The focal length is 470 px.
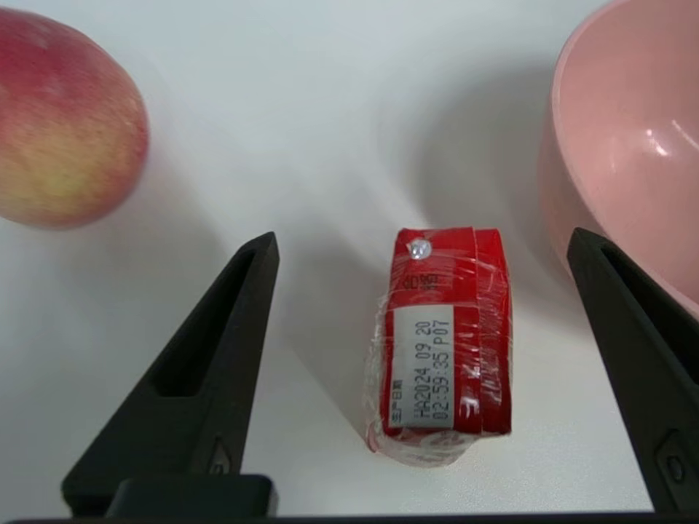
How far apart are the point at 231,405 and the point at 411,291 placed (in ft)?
0.145

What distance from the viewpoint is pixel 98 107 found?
6.70 inches

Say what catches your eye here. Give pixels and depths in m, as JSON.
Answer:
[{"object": "milk", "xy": [446, 342], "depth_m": 0.097}, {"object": "red-yellow peach", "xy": [29, 117], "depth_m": 0.156}, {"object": "pink bowl", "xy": [649, 182], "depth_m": 0.206}]

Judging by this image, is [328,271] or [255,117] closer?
[328,271]

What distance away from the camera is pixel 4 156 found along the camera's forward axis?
0.518 ft

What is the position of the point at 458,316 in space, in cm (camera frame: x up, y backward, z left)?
(-1.2, -10.0, -2.4)

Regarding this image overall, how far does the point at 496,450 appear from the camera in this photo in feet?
0.550

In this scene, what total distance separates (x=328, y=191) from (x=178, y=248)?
68 millimetres

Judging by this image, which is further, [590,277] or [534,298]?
[534,298]

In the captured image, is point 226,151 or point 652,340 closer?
point 652,340

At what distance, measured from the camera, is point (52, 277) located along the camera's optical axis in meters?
0.197

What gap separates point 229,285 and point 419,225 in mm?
122

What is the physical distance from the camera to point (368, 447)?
0.168m

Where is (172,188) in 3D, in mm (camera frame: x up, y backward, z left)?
(32, -215, 77)

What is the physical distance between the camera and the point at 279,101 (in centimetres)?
23.7

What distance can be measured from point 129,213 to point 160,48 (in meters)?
0.098

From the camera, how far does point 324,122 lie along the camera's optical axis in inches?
9.10

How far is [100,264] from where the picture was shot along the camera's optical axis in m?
0.200
